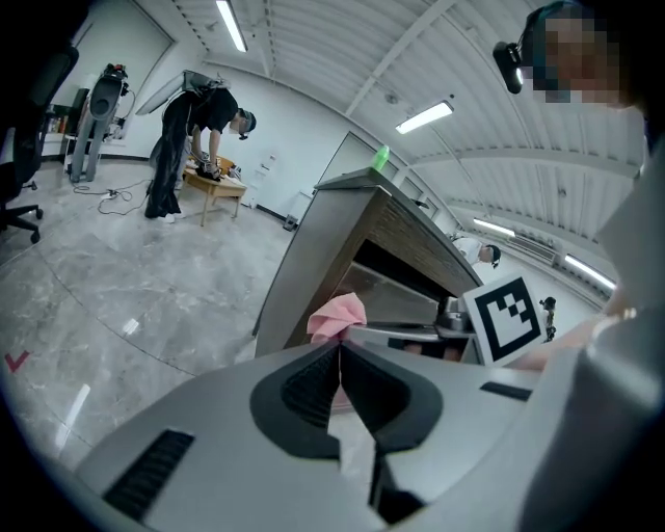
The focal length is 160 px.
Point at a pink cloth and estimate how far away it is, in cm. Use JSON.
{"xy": [345, 311], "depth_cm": 16.8}
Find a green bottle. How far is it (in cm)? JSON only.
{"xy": [381, 156], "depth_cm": 41.7}
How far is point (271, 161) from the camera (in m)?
2.67
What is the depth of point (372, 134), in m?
2.86
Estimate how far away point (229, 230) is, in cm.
158.6
